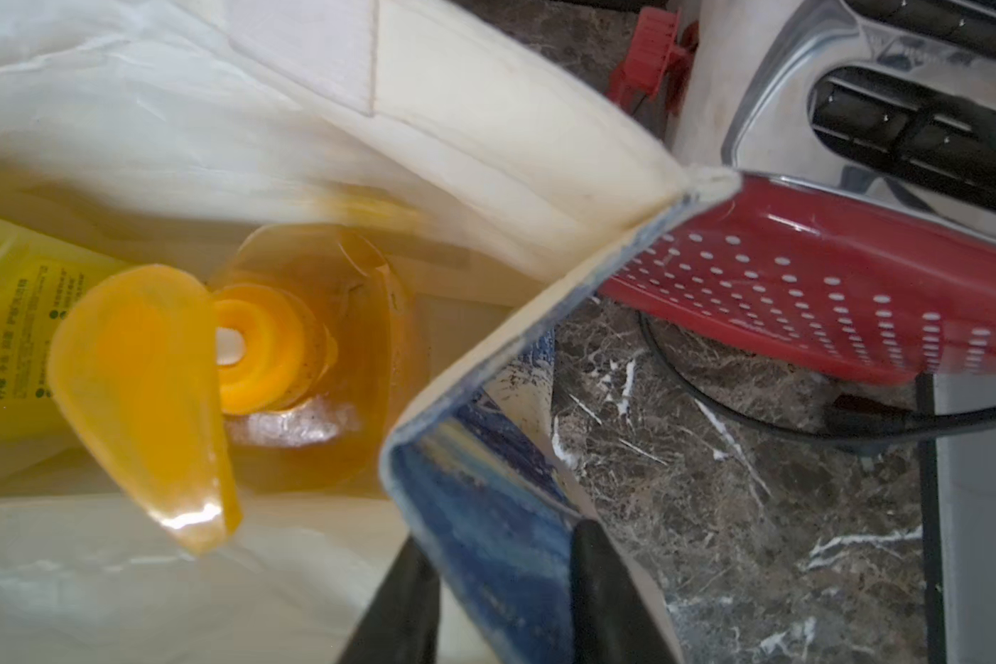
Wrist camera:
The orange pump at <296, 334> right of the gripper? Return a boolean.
False
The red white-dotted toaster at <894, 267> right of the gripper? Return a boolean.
True
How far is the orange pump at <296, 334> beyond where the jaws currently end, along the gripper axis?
5.5 cm.
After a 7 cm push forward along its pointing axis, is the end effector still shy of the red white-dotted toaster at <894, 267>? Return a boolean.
True
